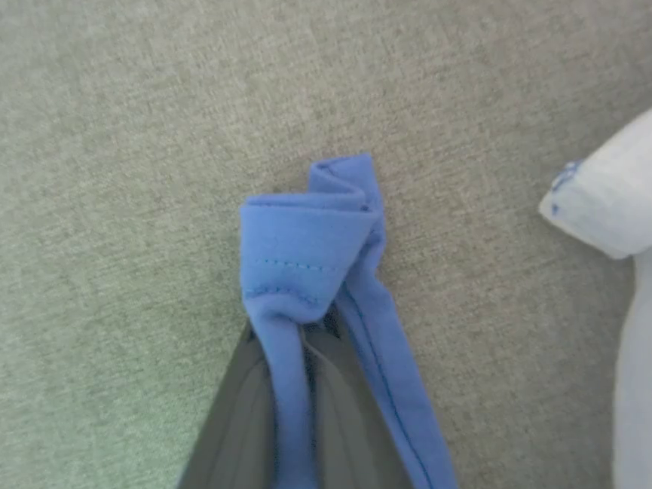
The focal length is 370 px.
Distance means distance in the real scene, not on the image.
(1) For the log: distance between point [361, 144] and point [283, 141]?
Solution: 0.8 in
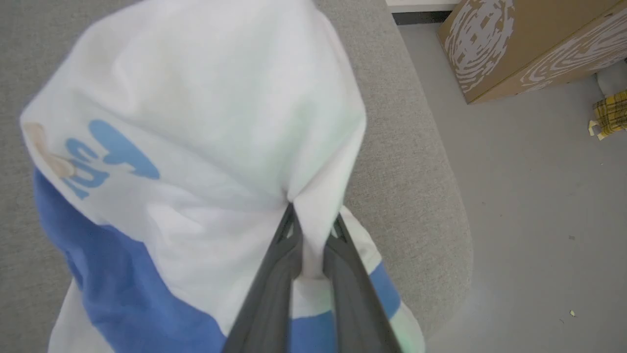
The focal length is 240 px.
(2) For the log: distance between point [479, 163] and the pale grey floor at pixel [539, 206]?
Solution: 8.1 in
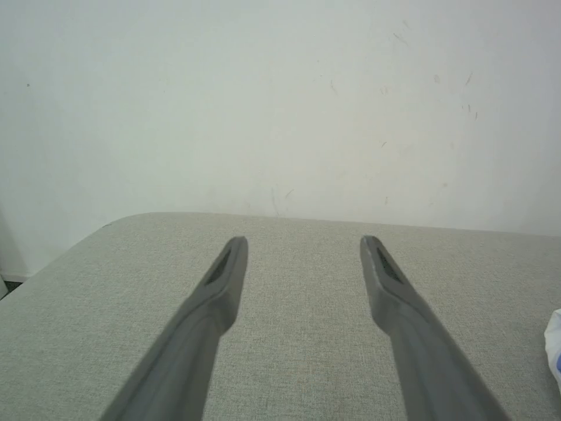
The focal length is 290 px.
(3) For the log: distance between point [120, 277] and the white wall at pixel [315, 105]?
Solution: 17.6 in
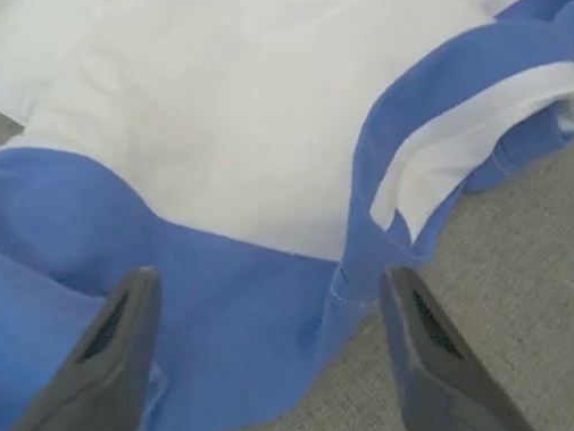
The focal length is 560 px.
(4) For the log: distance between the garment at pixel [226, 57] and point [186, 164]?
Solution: 2.0 in
